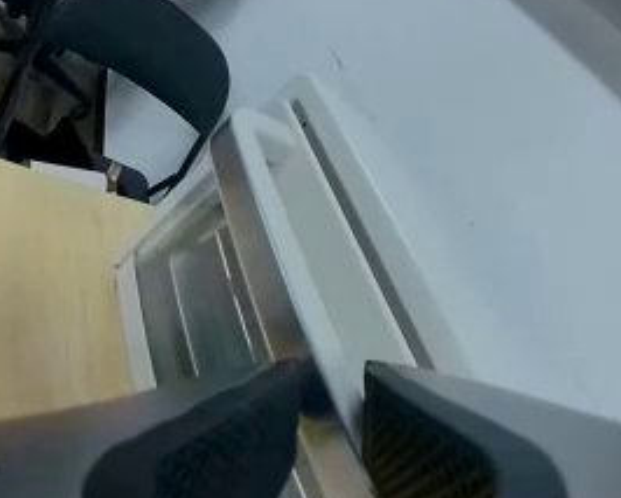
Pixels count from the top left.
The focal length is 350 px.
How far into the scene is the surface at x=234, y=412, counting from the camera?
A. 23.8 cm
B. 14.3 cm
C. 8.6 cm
C
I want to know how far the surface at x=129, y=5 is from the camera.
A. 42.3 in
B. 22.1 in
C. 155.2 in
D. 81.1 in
B
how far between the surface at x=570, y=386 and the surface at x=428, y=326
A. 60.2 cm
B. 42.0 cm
B
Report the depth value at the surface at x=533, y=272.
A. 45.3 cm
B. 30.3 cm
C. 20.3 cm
A
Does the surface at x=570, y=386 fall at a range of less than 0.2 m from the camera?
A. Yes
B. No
B
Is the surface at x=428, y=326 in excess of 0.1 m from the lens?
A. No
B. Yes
B
